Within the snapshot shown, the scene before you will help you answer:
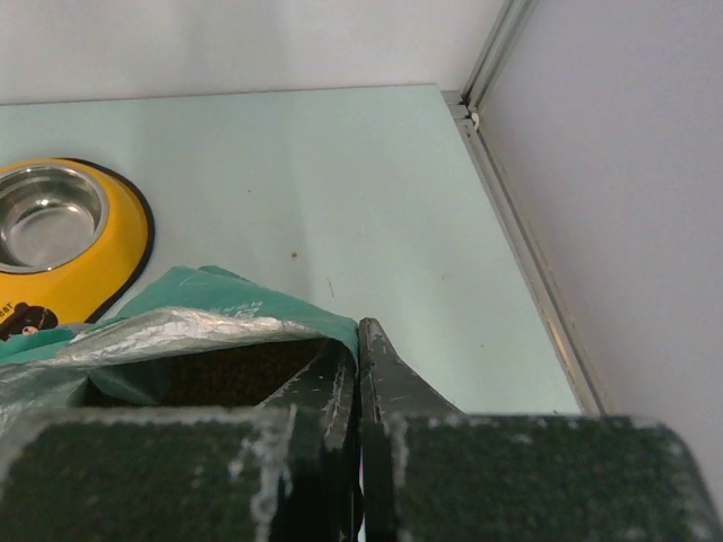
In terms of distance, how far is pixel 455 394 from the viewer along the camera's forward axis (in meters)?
0.531

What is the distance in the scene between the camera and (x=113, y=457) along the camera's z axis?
0.108ft

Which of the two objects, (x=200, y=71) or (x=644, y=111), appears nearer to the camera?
(x=644, y=111)

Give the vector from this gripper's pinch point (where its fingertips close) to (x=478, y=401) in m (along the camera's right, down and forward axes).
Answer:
(0.129, 0.125, 0.383)

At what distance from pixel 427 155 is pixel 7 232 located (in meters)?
0.517

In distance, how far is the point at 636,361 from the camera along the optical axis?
55.6 cm

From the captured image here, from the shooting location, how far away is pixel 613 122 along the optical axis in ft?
1.776

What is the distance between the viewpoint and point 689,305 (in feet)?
1.586

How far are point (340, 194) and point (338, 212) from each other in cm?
2.8

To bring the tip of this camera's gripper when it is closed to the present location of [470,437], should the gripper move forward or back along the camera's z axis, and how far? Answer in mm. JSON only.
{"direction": "back", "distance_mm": 115}

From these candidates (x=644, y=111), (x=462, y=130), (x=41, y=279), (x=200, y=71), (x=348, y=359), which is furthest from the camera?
(x=462, y=130)

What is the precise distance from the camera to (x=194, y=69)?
2.074ft

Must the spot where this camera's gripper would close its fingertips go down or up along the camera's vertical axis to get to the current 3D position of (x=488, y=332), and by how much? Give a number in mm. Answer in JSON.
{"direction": "down", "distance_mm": 55}

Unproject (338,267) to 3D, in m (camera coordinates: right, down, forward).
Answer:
(-0.028, -0.005, 0.579)

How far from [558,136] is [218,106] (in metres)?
0.453

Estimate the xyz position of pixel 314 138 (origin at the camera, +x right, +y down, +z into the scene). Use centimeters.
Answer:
(-6.4, -18.1, 66.5)

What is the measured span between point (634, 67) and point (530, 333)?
12.23 inches

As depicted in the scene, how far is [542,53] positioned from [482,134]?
0.520 feet

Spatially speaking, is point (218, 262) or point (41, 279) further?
point (218, 262)

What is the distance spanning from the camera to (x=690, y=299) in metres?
0.481

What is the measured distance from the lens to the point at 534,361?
567 millimetres

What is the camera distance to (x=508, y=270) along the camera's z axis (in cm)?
62.1

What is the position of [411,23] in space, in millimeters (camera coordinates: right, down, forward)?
(68, -334, 652)

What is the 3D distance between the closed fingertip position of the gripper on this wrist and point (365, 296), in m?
0.418

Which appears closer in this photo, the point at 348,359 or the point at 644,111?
the point at 348,359

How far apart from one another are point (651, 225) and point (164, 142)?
581 mm

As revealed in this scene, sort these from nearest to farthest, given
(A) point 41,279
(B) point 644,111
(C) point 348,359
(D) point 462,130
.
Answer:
(C) point 348,359
(A) point 41,279
(B) point 644,111
(D) point 462,130
